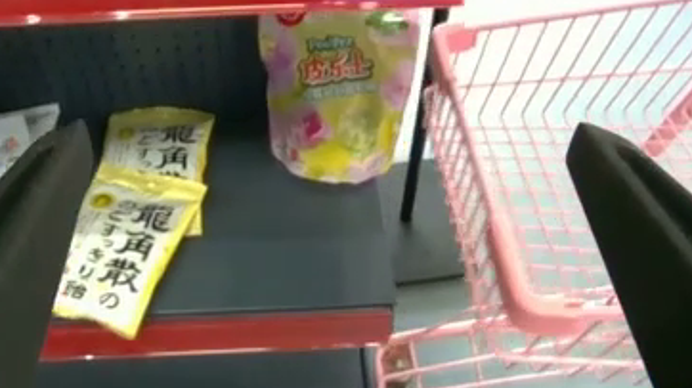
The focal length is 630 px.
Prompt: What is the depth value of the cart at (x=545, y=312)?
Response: 40.3 centimeters

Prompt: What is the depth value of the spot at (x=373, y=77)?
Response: 66.9 centimeters

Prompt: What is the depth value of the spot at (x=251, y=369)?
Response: 99.6 centimeters

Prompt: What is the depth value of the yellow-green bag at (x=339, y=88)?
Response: 66.1 centimeters

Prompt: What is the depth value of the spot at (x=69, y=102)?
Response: 74.7 centimeters

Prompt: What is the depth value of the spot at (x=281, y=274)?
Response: 66.8 centimeters

